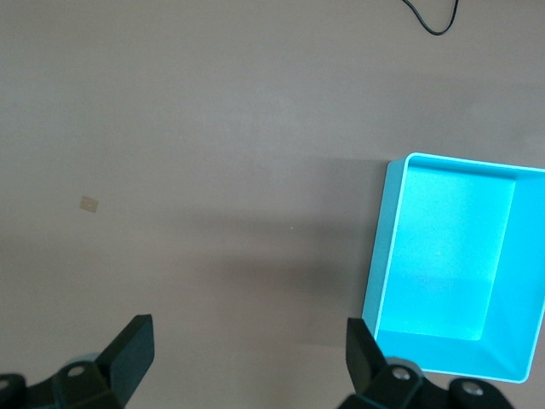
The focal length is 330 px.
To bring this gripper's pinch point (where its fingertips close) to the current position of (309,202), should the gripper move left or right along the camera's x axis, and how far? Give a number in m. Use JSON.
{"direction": "right", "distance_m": 0.070}

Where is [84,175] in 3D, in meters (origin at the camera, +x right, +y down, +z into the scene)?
(-0.325, -0.051, 0.561)

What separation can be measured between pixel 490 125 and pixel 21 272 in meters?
0.852

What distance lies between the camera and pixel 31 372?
60.5 centimetres

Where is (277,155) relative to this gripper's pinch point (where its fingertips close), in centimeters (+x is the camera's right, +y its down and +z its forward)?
(1.5, -14.4, 39.1)

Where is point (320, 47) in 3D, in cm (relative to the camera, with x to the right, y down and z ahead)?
(7.5, -25.8, 53.3)

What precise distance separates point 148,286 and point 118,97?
0.328 metres

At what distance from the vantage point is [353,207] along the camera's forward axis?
1.853 ft

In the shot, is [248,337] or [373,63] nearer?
[373,63]

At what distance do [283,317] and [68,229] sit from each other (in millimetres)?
408

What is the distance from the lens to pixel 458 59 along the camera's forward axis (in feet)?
1.752

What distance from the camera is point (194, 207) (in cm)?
56.6

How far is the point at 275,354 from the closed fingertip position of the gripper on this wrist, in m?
0.483

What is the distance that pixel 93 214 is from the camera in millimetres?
569

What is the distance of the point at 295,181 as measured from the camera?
56.0 cm

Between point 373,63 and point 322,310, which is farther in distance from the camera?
point 322,310

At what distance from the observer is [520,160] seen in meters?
0.553

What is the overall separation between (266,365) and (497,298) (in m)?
0.423

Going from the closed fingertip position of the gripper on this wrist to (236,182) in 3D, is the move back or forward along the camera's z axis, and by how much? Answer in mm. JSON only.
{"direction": "forward", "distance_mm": 397}

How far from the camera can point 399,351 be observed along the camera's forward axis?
535 millimetres

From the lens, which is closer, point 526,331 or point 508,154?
point 526,331

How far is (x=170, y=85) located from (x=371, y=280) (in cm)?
46.7

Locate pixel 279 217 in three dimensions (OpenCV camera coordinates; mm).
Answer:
(9, 20, 567)

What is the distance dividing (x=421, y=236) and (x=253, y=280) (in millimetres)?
302

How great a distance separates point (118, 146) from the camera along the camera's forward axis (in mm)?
555
